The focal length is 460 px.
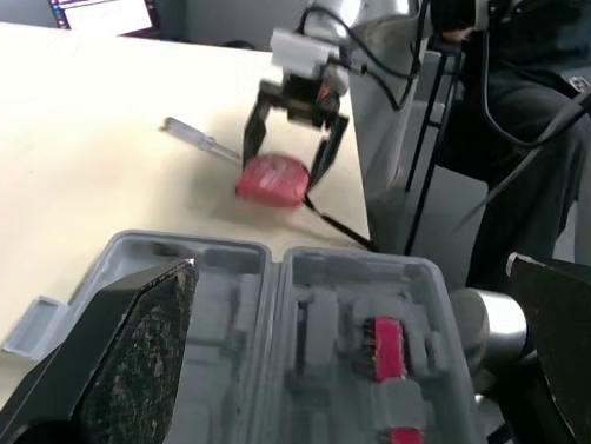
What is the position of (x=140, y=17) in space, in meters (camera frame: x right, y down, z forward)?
(-0.361, -0.483, 1.110)

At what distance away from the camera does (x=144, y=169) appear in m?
0.448

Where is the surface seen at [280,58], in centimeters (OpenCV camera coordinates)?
(-1.0, -12.7, 36.3)

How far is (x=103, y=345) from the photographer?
0.212 ft

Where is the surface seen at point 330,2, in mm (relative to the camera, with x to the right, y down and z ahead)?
(30, -182, 385)

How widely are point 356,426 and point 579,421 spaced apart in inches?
7.38

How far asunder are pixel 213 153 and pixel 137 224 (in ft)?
0.426

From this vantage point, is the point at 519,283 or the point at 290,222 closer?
the point at 519,283

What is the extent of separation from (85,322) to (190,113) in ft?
1.649

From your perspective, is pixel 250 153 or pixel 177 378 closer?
pixel 177 378

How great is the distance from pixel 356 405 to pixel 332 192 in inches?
8.66

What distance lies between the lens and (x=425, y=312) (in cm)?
31.6

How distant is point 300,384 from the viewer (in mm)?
264

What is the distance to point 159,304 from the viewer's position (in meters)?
0.082

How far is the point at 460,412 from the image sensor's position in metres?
0.255

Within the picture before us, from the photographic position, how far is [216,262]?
341mm

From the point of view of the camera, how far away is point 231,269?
0.335 m

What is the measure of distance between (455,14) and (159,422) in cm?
39.7

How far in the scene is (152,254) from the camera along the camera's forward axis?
0.347 metres

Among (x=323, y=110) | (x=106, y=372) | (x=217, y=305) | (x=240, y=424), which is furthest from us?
(x=323, y=110)

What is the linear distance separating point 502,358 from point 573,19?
0.852ft

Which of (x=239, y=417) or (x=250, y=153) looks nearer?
(x=239, y=417)

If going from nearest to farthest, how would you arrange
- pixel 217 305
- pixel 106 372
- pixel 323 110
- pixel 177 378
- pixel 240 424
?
pixel 106 372 < pixel 177 378 < pixel 240 424 < pixel 217 305 < pixel 323 110
